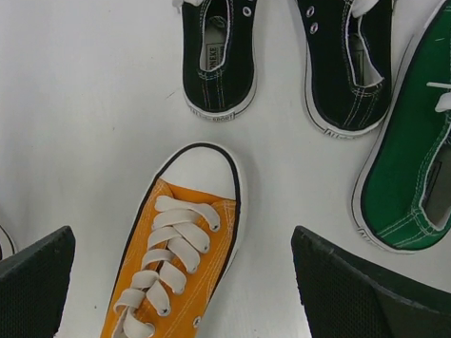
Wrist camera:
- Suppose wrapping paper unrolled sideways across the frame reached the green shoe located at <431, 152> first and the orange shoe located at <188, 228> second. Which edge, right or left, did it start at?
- Right
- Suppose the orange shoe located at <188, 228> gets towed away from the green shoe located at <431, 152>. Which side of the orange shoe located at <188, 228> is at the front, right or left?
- Left
